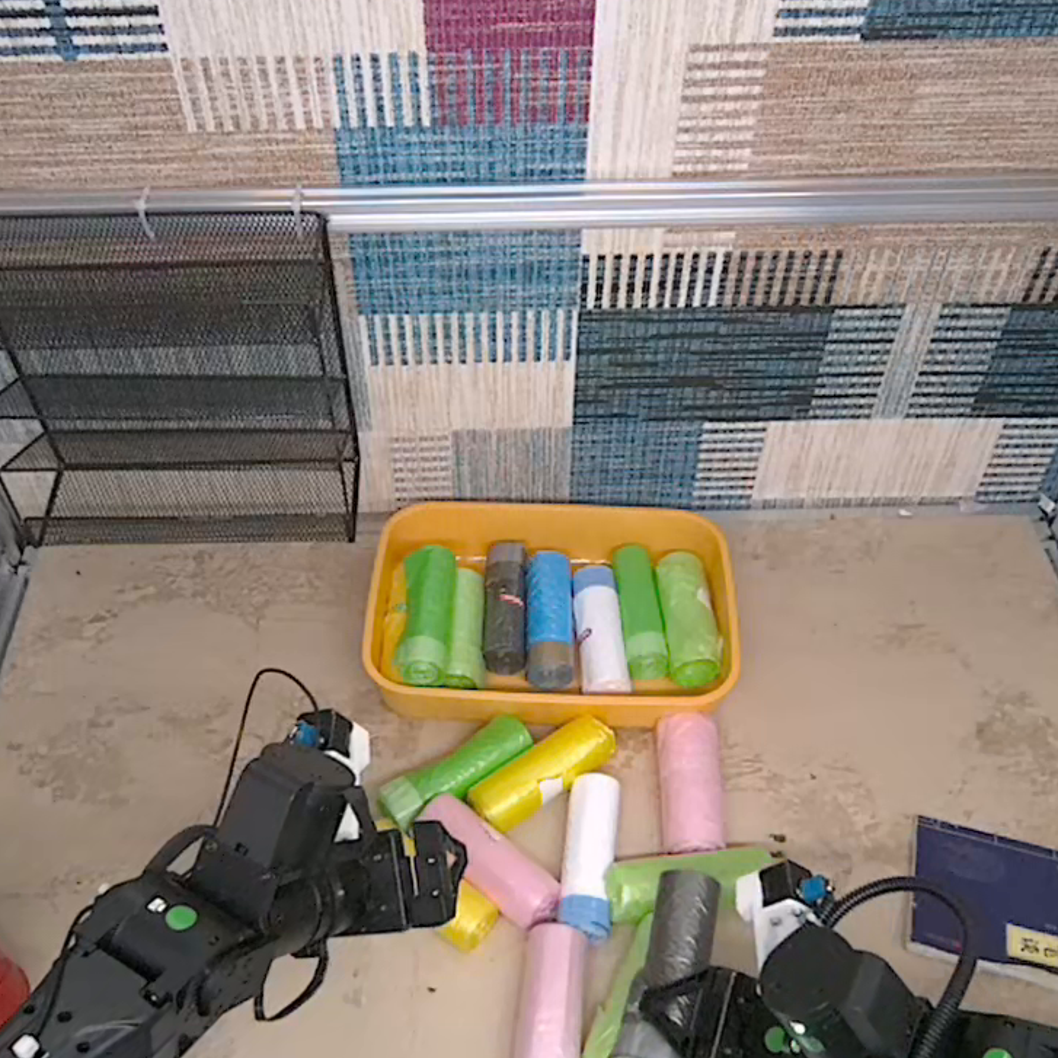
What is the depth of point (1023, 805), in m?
1.003
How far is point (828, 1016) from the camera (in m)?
0.592
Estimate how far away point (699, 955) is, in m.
0.804
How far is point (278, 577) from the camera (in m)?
1.181
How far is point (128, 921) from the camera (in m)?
0.558
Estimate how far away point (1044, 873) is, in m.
0.958
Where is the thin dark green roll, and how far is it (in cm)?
(638, 582), 113.1 cm
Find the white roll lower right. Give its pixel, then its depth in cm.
(595, 610), 109.1 cm
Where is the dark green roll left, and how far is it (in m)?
(430, 590), 1.075 m
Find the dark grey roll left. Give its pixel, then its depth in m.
(507, 566), 1.131 m
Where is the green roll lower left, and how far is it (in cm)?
(470, 617), 108.7 cm
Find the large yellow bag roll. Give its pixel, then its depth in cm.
(392, 613), 109.3 cm
